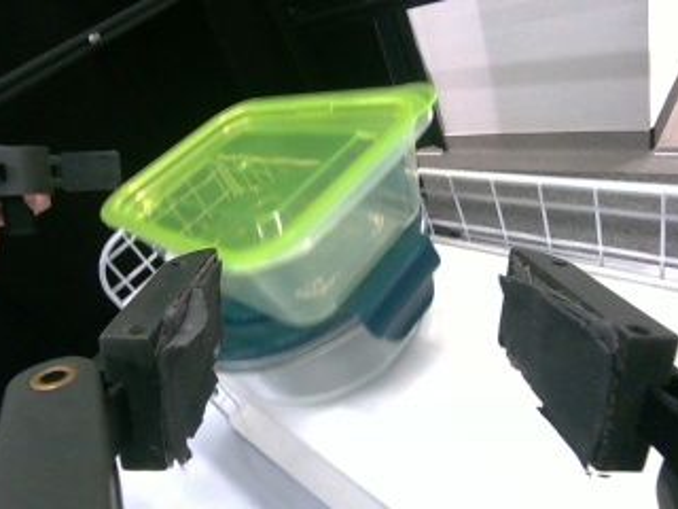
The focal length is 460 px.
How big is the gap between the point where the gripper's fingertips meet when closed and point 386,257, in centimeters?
9.0

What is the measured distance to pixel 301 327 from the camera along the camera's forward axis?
192 millimetres

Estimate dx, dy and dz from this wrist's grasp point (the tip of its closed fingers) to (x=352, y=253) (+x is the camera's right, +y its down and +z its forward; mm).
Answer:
(1, -7, 76)

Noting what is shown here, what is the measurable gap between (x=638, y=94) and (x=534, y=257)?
1.695m

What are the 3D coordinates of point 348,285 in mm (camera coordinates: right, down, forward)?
(4, 13, 191)

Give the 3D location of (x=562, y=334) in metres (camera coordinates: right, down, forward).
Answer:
(0.040, 0.014, 0.083)

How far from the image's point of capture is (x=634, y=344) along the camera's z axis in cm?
6.8

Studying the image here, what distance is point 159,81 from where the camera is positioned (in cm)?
121.8

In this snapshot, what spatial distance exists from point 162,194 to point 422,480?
19.0cm

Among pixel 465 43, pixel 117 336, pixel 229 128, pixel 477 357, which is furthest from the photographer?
pixel 465 43

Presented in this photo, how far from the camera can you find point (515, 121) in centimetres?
180.0

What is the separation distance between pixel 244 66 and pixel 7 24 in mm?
594

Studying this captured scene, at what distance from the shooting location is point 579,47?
1453mm

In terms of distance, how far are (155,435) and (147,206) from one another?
7.50 inches

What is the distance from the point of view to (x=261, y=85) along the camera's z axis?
1.410 m

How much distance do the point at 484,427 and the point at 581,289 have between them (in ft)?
0.457

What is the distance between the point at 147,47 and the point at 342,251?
48.34 inches

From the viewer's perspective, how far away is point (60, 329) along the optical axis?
118.7 cm

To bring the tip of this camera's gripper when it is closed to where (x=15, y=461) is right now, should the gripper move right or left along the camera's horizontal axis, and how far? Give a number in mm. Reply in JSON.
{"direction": "left", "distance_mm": 42}

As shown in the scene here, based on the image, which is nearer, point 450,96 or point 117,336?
point 117,336

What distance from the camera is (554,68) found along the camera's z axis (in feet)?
5.103

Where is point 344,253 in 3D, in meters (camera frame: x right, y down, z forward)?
(0.002, 0.000, 0.185)

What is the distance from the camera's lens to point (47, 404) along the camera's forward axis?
60 millimetres

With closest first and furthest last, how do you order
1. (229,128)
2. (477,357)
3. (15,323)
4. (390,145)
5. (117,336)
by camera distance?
(117,336)
(390,145)
(477,357)
(229,128)
(15,323)

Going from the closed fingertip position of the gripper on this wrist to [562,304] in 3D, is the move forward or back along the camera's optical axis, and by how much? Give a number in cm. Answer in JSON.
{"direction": "back", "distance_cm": 3.1}

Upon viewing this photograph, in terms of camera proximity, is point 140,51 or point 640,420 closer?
point 640,420

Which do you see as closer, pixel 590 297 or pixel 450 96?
pixel 590 297
